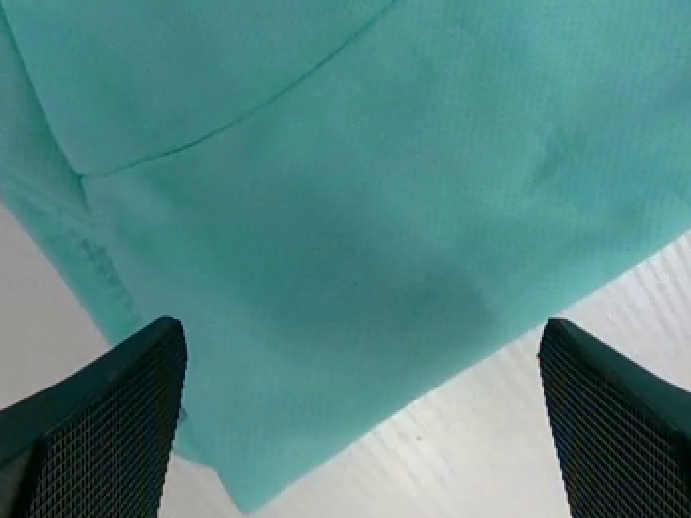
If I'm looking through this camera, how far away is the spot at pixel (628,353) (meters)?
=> Around 0.200 meters
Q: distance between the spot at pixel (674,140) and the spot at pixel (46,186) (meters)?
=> Around 0.144 meters
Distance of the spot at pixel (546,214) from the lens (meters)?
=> Around 0.184 meters
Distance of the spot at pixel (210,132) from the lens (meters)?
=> Around 0.175 meters
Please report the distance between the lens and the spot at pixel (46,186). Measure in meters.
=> Around 0.177 meters
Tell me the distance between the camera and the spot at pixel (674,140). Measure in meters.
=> Around 0.180 meters
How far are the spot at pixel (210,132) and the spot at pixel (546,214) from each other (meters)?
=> Around 0.080 meters
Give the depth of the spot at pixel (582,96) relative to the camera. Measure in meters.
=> Around 0.175 meters
